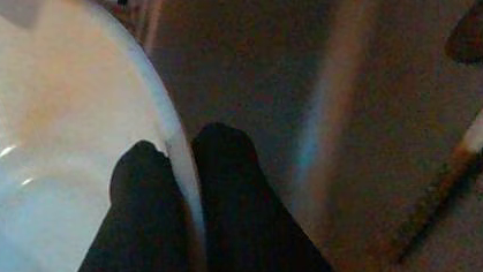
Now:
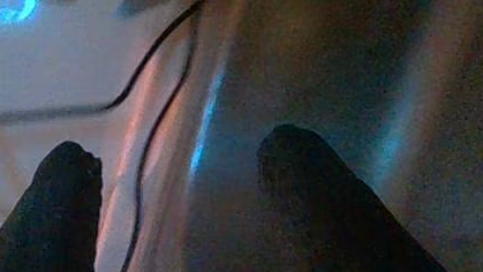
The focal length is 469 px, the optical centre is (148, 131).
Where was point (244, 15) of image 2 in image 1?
[157, 52]
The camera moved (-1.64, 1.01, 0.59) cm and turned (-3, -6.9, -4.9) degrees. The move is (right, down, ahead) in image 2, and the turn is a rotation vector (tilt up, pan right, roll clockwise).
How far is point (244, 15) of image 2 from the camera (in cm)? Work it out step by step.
Same point in image 1: (157, 52)
Lens distortion: small
With the camera's turn undone = (157, 52) rotated by (3, 6.9, 4.9) degrees = (222, 29)
Parallax in x = 222 - 244 = -22 px
Pixels from centre = 222 - 148 = 74 px
Depth = (focal length * move right - pixels from centre * move ahead) / parallax = (469 * (-1.64) - 74 * 0.59) / (-22) = (-769.16 - 43.66) / (-22) = -812.82 / (-22) = 36.9 cm
